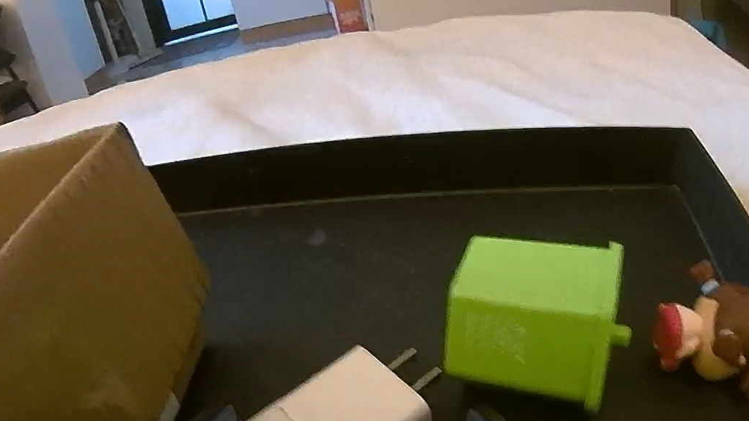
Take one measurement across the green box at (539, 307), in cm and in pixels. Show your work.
True size ≈ 4.6 cm
Endpoints: (533, 394), (544, 241)
Size in the image = √((544 - 533)² + (394 - 241)²) = 153 px
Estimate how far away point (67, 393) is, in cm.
12.4
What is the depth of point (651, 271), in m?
0.201
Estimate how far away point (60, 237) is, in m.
0.127
